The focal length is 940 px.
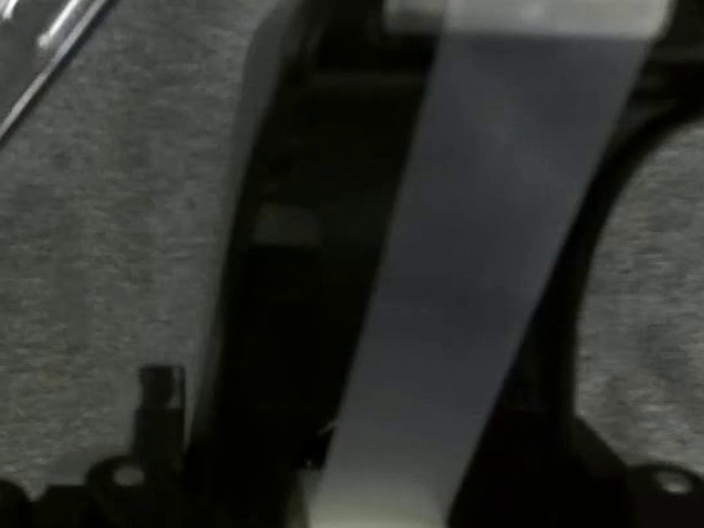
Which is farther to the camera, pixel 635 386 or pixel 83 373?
pixel 635 386

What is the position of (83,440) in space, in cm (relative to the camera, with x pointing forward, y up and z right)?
(23.8, -4.6, -7.0)

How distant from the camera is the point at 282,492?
12.8cm

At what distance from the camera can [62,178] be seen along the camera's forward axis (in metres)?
0.214

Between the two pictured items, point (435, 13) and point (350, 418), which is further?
point (350, 418)

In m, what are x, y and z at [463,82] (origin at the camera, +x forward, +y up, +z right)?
(0.094, 0.017, 0.010)

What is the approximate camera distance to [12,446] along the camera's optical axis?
0.235 m

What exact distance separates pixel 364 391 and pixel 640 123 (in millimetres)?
44

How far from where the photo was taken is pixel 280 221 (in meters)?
0.106

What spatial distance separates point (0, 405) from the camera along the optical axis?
231 mm

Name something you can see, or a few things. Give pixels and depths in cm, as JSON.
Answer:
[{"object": "black tape dispenser", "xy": [471, 240], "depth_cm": 10.7}]

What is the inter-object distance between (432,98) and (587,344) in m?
0.170

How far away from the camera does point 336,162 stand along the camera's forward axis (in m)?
0.100

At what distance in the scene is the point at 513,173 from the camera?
101 mm

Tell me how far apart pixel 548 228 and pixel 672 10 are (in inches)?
0.98

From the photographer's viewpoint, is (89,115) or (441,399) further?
(89,115)

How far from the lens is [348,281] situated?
0.110 meters
